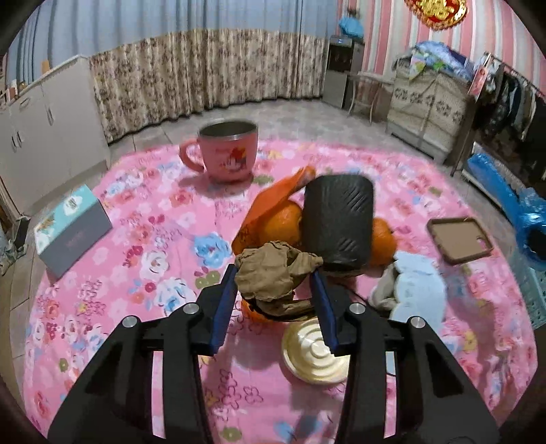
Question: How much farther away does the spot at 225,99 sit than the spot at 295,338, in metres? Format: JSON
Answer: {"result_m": 1.967}

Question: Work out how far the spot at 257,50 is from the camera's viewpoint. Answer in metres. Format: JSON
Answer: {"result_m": 1.840}

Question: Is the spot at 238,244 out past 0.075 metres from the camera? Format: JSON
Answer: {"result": true}

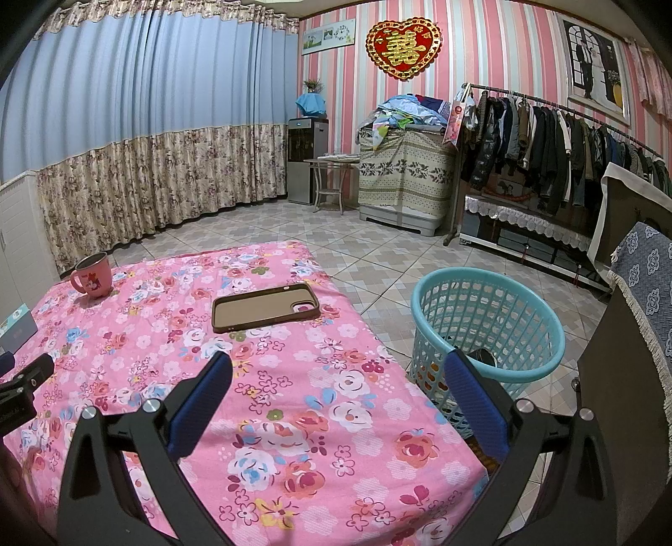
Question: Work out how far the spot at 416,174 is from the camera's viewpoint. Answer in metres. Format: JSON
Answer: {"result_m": 1.924}

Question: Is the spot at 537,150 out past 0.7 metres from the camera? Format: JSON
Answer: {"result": true}

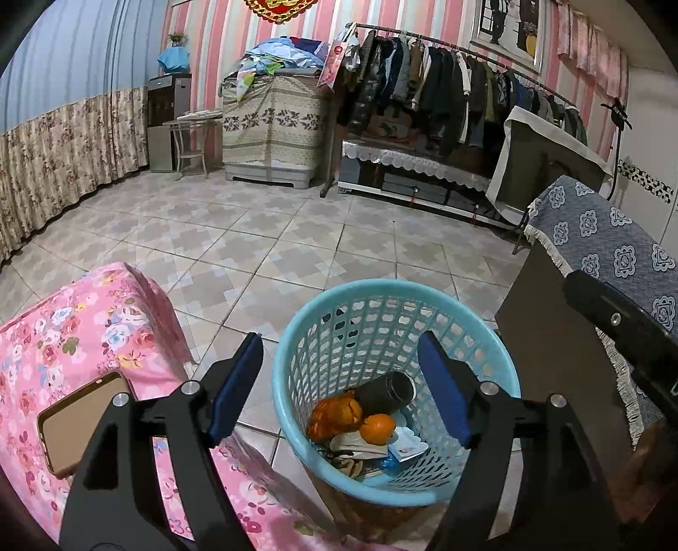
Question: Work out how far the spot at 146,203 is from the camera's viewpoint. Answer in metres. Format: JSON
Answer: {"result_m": 1.535}

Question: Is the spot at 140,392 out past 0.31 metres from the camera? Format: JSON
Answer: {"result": false}

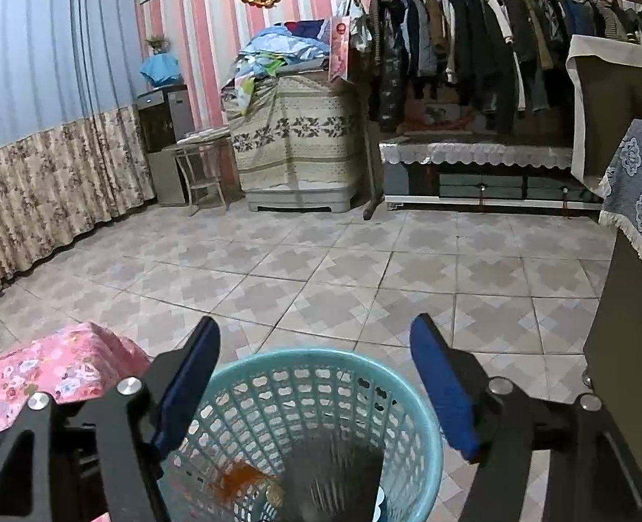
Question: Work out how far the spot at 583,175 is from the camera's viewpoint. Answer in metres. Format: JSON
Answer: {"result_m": 1.425}

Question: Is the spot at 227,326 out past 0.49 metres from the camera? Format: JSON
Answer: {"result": true}

